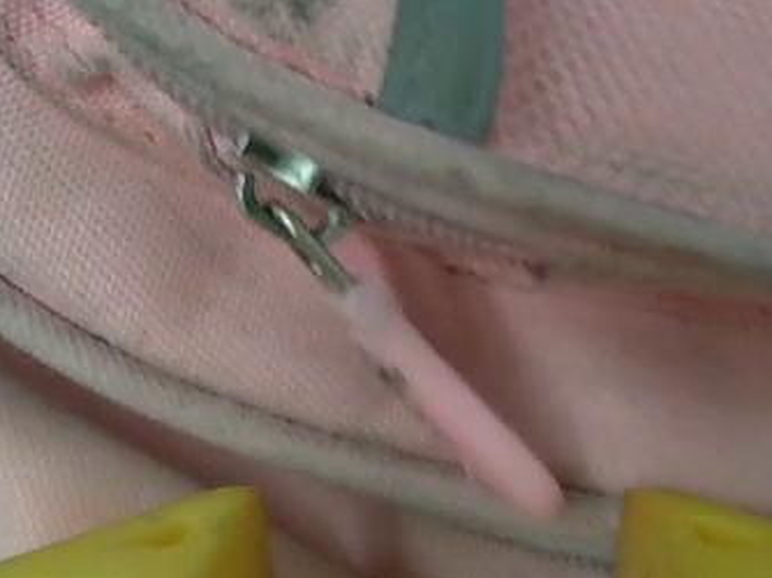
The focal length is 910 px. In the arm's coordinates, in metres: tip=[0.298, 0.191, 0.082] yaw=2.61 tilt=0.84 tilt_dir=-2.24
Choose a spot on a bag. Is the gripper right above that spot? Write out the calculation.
Bag: pixel (132, 19)
Where the gripper would land: (440, 536)
Gap right in the image ≈ -0.031 m
Gap up in the image ≈ 0.039 m
Image right, in the arm's axes = (cos(yaw), sin(yaw)) = (cos(2.61), sin(2.61)) = (-0.862, 0.507)
Image up, in the arm's axes = (-sin(yaw), cos(yaw)) = (-0.507, -0.862)
Move = gap right · image right + gap up · image up = -0.031 · (-0.862, 0.507) + 0.039 · (-0.507, -0.862) = (0.007, -0.049) m
Goal = tip + move = (0.298, 0.191) + (0.007, -0.049) = (0.305, 0.142) m
Distance to move = √(0.007² + (-0.049)²) = 0.049 m
Lined up (within 0.02 m)? 0.049 ≥ 0.02, so no
